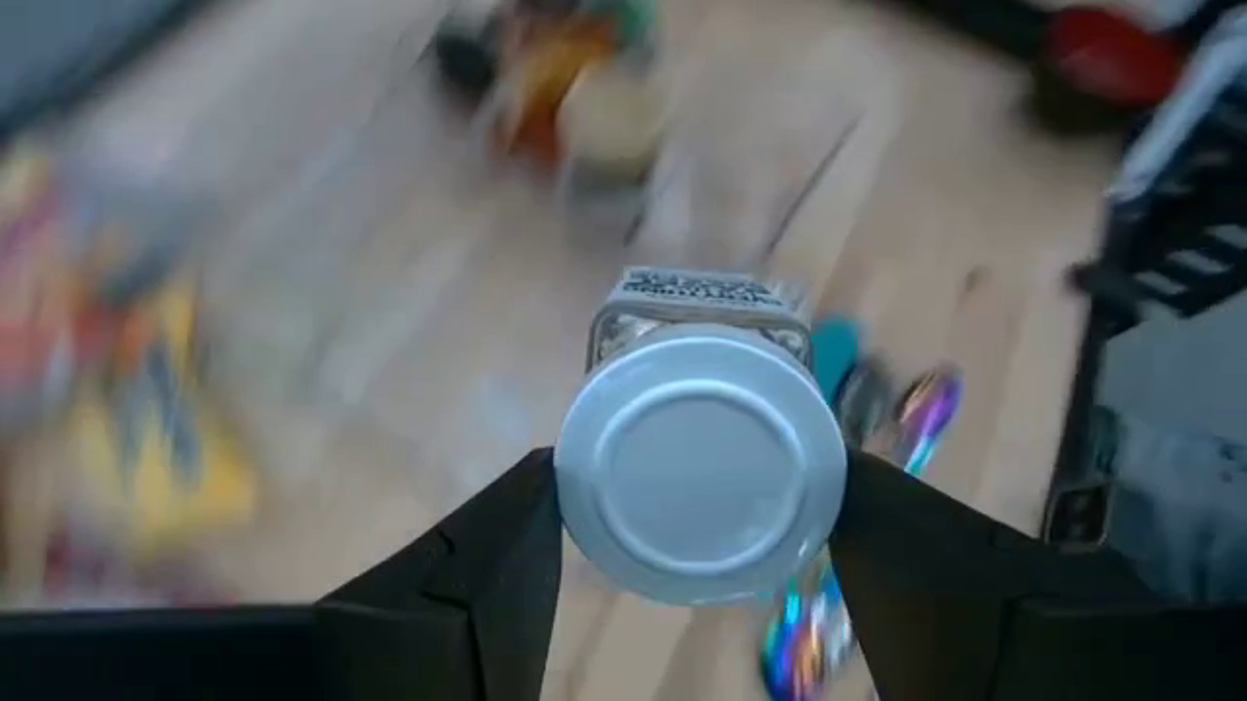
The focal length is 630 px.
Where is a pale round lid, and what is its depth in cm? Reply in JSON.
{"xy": [698, 450], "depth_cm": 10.0}
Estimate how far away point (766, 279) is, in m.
0.47
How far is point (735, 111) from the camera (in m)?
0.54
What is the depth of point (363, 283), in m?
0.42
